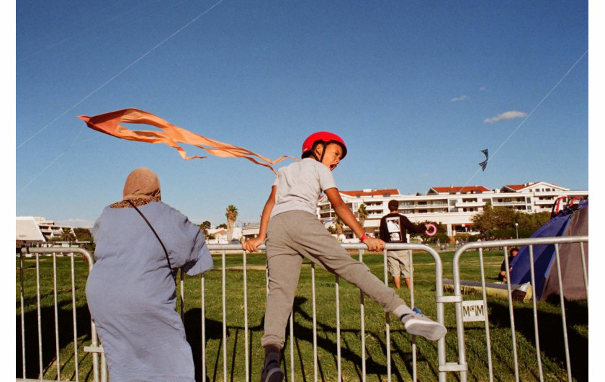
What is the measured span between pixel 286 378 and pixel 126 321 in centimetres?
180

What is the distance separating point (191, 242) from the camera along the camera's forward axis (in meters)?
2.73

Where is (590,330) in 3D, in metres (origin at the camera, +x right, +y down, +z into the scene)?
(2.03, 0.98, 2.85)

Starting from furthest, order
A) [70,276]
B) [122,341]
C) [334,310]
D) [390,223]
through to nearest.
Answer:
1. [70,276]
2. [390,223]
3. [334,310]
4. [122,341]

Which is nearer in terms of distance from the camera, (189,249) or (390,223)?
(189,249)

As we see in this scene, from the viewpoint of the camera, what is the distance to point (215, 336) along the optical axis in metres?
5.06

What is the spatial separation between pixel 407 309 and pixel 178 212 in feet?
5.75

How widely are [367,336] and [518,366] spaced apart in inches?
63.8

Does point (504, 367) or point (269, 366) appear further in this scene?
point (504, 367)

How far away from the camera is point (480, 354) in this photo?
4109 mm

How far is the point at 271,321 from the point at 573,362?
9.95 ft

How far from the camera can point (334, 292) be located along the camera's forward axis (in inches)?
330

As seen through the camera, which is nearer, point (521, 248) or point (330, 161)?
point (330, 161)

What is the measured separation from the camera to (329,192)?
3.09m

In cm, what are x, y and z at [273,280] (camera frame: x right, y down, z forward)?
(-22, 68, 310)

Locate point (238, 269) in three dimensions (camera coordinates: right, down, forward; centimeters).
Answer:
(-263, 322, 1653)

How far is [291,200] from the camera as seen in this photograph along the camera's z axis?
10.2 ft

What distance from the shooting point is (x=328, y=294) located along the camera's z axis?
8.24 metres

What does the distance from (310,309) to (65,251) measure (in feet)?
13.6

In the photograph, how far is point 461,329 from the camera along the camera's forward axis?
2984mm

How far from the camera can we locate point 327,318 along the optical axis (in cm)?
584

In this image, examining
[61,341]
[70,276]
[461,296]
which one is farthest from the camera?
[70,276]

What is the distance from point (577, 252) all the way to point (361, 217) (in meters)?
70.3
